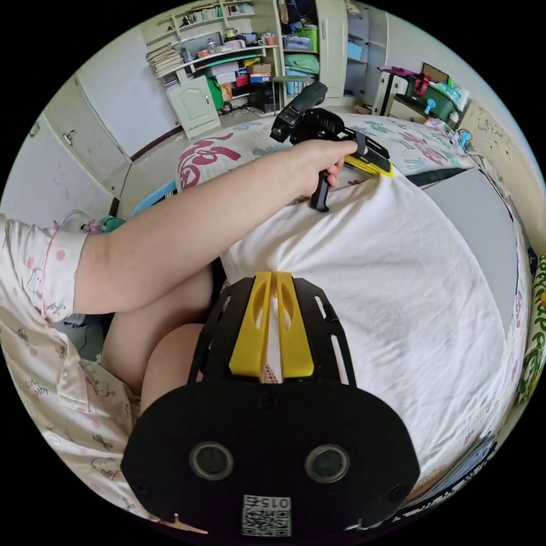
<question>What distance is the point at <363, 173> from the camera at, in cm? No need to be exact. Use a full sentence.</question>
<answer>In camera coordinates, the point at <363, 173> has a depth of 22 centimeters.</answer>
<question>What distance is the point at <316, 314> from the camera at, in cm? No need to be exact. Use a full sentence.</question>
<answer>In camera coordinates, the point at <316, 314> has a depth of 8 centimeters.</answer>
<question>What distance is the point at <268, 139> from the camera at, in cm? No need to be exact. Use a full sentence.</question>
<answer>In camera coordinates, the point at <268, 139> has a depth of 26 centimeters.</answer>
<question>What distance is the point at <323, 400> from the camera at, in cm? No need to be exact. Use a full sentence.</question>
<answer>In camera coordinates, the point at <323, 400> has a depth of 4 centimeters.</answer>
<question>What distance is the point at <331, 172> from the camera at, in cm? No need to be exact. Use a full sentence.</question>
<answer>In camera coordinates, the point at <331, 172> has a depth of 18 centimeters.</answer>
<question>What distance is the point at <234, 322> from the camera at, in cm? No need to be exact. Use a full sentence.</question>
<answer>In camera coordinates, the point at <234, 322> has a depth of 8 centimeters.</answer>
